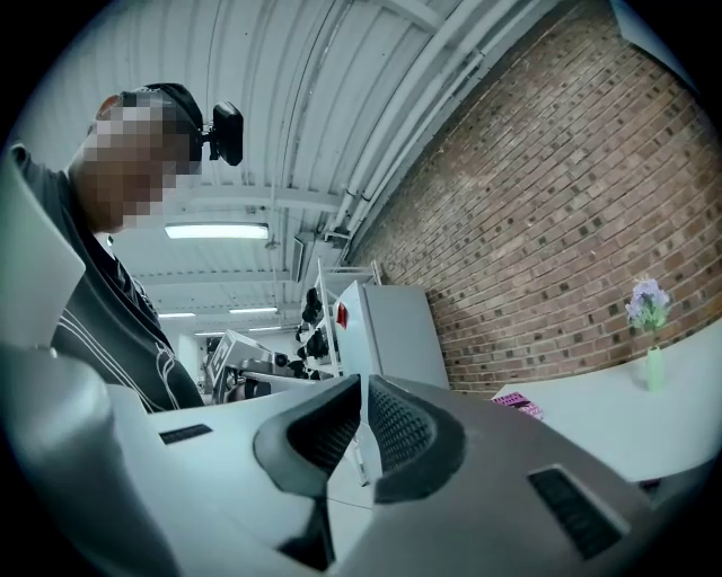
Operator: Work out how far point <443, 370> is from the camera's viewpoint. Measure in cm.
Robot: The camera is 107.0 cm from point <443, 370>.
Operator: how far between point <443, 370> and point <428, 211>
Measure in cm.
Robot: Approximately 124.7 cm.
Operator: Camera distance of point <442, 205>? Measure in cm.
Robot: It's 116.3 cm away.
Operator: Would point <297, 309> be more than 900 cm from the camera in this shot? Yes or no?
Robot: No.
